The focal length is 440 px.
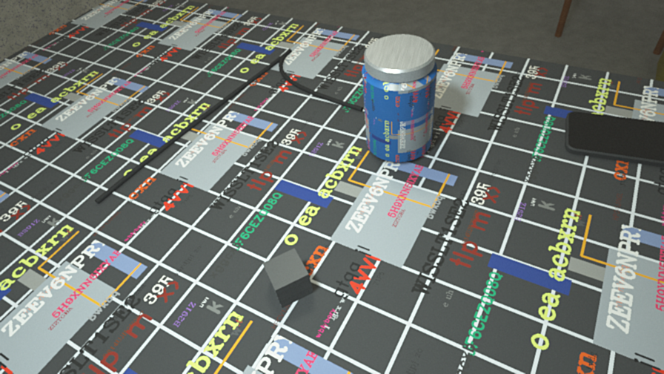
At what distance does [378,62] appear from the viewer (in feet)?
1.403

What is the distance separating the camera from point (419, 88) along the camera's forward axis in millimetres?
429

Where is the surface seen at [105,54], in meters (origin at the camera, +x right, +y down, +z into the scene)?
(-0.389, -0.228, 0.756)

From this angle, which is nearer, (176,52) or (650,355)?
(650,355)

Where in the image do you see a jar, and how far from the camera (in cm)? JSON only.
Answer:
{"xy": [399, 96], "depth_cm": 43.2}

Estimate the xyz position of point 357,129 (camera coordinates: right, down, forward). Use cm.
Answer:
(3.2, -7.2, 55.2)

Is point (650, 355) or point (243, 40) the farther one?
point (243, 40)

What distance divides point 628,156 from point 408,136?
0.763 ft

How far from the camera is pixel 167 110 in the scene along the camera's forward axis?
0.624m

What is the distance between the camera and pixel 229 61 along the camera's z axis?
69.8cm

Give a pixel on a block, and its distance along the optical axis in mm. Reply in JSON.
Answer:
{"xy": [288, 277], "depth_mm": 380}

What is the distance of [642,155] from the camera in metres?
0.463

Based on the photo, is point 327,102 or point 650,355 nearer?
point 650,355

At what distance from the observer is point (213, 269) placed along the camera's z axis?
432 mm

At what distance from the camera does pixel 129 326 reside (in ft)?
1.310

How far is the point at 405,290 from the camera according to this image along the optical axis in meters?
0.395

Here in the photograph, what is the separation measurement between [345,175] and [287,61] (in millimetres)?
266

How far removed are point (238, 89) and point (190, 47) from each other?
0.181m

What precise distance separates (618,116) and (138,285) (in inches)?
21.78
